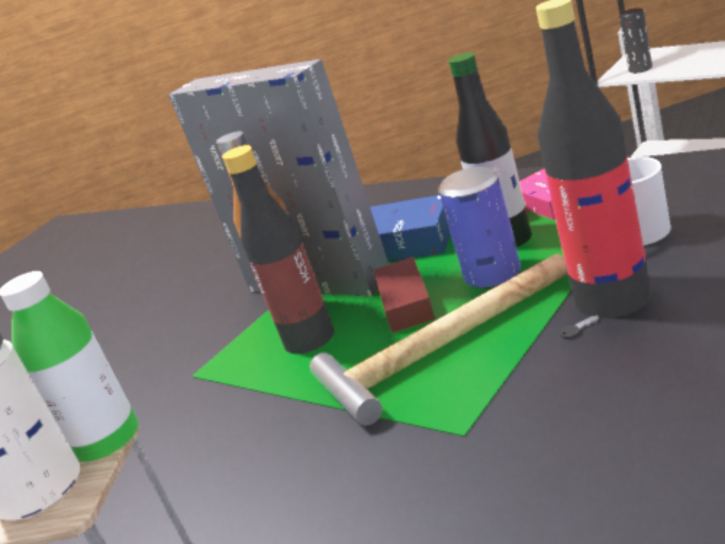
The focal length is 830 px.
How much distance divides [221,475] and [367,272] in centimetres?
30.4

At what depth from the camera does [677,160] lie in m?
1.05

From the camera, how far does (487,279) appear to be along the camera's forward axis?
90.5cm

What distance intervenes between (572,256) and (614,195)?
0.251 ft

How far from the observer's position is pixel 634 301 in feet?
2.60

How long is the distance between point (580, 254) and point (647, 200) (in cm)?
14.7

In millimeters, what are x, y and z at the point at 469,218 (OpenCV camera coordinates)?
(113, -57, 872)

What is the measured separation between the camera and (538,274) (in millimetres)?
866

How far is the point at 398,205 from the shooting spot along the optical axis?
1090 millimetres

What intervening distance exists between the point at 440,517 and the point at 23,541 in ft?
0.97

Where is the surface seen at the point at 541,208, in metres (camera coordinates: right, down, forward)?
(0.223, -0.079, 1.022)

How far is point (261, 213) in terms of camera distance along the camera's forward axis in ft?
2.79

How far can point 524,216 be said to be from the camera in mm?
973

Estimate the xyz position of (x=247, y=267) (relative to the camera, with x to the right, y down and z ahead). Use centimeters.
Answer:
(-14.8, -0.6, 106.9)

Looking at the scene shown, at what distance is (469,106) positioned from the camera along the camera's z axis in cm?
91.4

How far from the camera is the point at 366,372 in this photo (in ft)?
2.64
